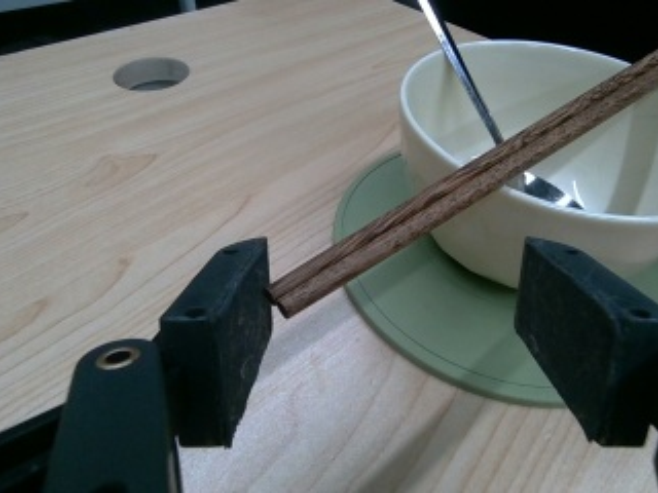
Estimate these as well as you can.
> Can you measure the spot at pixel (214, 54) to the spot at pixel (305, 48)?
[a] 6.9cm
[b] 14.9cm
a
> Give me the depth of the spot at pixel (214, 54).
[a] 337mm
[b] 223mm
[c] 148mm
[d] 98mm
a
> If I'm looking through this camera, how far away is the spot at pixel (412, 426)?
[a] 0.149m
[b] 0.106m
a
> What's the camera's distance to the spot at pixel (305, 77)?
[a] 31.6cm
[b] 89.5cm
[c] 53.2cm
a
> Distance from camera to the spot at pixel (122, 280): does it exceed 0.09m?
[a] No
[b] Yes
b
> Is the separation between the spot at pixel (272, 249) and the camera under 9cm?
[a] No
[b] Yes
a
